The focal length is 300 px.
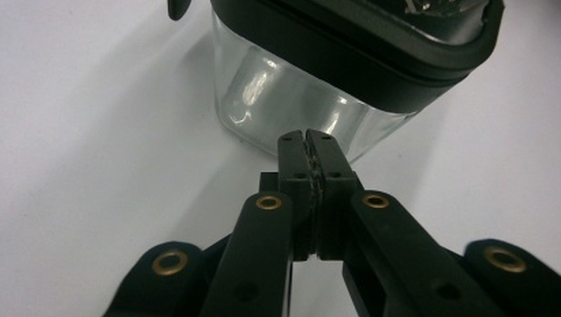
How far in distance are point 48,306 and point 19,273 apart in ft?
0.053

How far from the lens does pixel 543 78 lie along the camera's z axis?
0.199 m

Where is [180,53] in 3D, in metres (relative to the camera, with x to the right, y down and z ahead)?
(-0.051, -0.053, 0.152)

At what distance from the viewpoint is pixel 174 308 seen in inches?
1.95

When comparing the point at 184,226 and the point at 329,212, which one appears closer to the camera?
the point at 329,212

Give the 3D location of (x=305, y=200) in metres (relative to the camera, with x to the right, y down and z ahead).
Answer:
(0.007, 0.012, 0.084)

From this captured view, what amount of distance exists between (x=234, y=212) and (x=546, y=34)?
10.25 inches

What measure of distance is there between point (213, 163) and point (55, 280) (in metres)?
0.073

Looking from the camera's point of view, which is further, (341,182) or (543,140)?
(543,140)

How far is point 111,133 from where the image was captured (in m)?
0.131

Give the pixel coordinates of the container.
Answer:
(294, 99)

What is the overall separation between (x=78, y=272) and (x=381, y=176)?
0.448 ft

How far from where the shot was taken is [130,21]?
15.3cm

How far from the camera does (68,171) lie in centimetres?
12.2

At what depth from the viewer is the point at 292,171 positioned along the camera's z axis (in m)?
0.089

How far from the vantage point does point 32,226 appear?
0.370 feet

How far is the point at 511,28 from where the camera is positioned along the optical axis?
212 mm

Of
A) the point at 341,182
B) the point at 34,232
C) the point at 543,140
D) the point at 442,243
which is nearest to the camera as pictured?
the point at 341,182
